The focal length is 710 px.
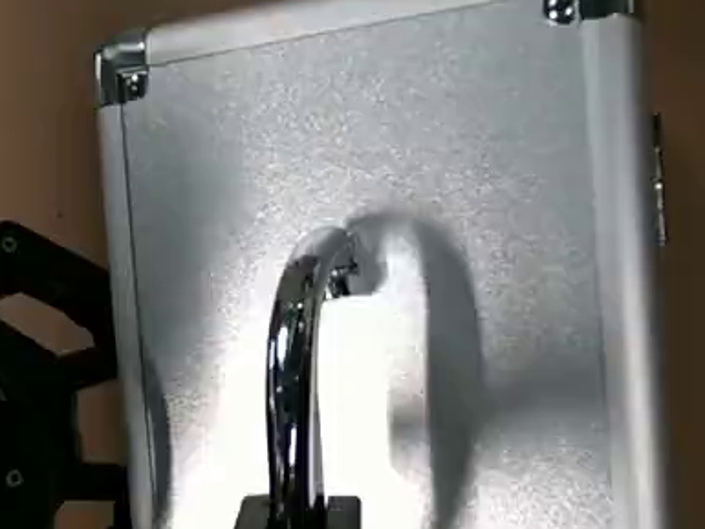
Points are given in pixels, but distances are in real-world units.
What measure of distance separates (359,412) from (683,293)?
18.4 cm

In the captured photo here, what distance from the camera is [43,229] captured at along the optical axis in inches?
16.35

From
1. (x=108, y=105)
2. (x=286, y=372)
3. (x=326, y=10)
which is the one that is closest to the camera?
(x=286, y=372)

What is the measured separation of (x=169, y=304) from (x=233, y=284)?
0.02 meters

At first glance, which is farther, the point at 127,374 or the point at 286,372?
the point at 127,374

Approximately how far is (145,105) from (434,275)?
0.10m

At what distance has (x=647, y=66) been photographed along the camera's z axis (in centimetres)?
17.0

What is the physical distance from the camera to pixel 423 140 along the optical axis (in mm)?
180

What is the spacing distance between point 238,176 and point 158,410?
73 millimetres

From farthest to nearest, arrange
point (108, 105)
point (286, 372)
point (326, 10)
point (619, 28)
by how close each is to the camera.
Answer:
point (108, 105) > point (326, 10) > point (619, 28) > point (286, 372)

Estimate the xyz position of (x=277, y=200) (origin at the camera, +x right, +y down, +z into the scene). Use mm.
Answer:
(-20, -17, 193)

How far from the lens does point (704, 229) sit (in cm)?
30.3

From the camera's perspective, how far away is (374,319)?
0.616 ft

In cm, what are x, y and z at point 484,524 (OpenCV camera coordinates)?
(3.4, 6.7, 18.2)

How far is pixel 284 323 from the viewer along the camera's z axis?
0.458ft

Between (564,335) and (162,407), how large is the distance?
0.12 m

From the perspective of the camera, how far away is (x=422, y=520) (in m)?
0.19

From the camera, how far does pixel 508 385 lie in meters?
0.18

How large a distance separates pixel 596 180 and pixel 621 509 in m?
0.08

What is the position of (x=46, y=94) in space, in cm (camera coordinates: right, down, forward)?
(-17.8, -9.9, 41.1)

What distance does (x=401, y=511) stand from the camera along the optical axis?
18.9cm

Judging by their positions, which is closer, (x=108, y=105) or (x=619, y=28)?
(x=619, y=28)

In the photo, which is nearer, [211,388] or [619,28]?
[619,28]
